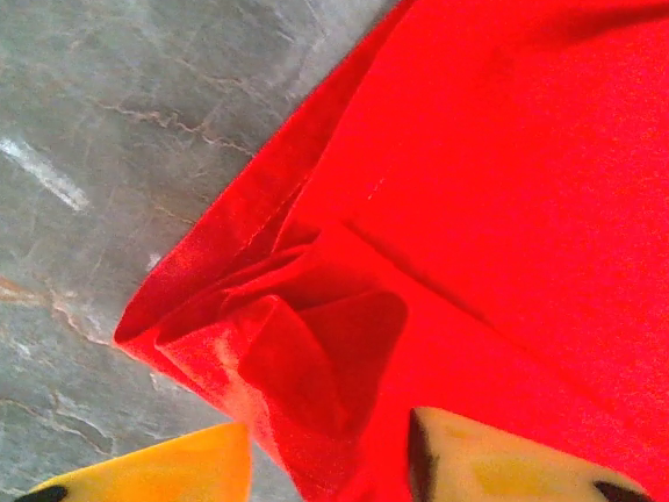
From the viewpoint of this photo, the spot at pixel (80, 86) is 0.099 metres away.
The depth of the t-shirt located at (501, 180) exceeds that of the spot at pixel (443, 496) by 0.056 metres.
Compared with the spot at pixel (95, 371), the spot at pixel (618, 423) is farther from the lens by 0.047 metres.
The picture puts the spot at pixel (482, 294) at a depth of 0.141 metres.
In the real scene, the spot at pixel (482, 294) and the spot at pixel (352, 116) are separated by 0.069 metres, point to point.
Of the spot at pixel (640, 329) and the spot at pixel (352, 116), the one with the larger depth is the spot at pixel (640, 329).
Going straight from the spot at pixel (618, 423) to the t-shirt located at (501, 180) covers 0.122 metres.
